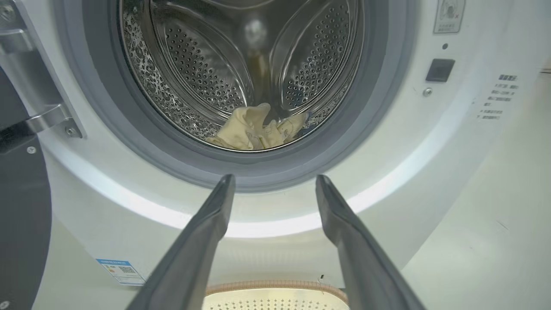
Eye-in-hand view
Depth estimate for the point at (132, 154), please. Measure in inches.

Estimated at 10.3 inches.

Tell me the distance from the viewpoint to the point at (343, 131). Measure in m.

The camera is 0.243 meters from the point at (343, 131).

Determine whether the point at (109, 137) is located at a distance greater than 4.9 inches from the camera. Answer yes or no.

Yes

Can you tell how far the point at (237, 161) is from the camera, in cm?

30.9 centimeters or so.

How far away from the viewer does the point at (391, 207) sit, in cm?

It's about 28.5 centimeters away.

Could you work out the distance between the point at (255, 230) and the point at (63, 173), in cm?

roughly 26.6 centimeters

